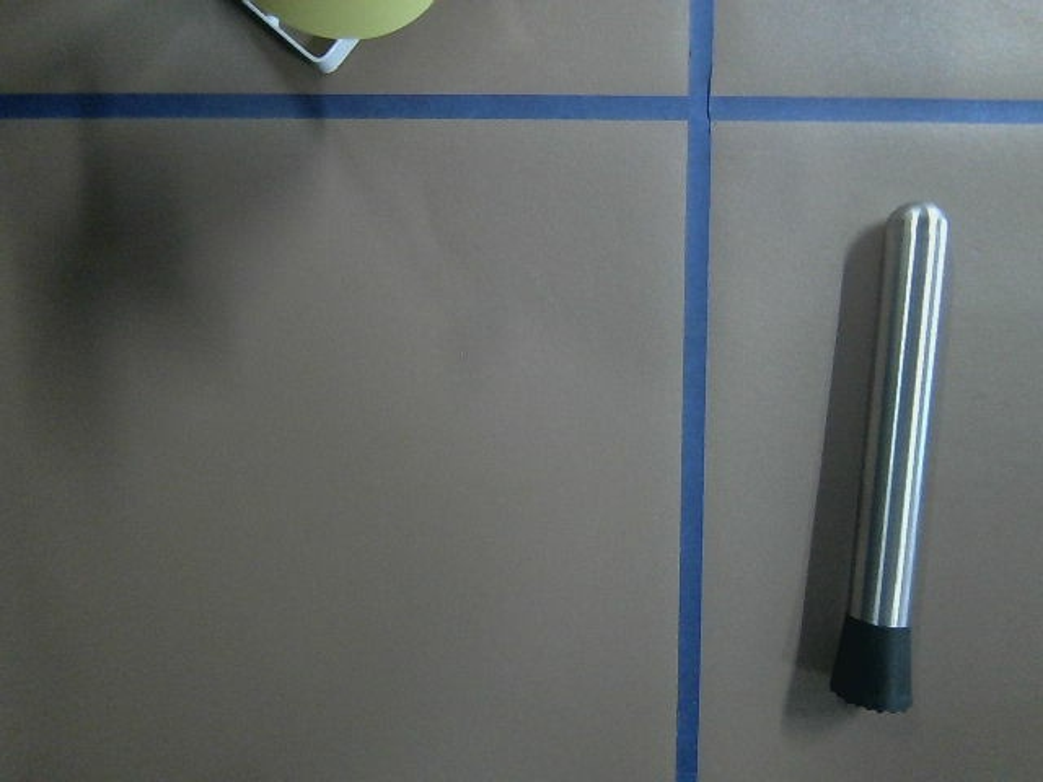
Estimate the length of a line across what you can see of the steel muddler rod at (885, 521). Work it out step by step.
Physical size ~ 20.7 cm
Opposite edges: (870, 708), (911, 205)
Apparent size = sqrt((911 - 870)**2 + (708 - 205)**2) = 505 px
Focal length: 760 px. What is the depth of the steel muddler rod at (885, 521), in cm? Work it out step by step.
Distance = focal length * physical size / apparent size = 760 * 20.7 / 505 = 31.2 cm
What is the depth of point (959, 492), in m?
0.33
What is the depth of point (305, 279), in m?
0.32
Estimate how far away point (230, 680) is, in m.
0.33
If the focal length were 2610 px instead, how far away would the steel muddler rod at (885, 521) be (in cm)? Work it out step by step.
Distance = focal length * physical size / apparent size = 2610 * 20.7 / 505 = 107.0 cm
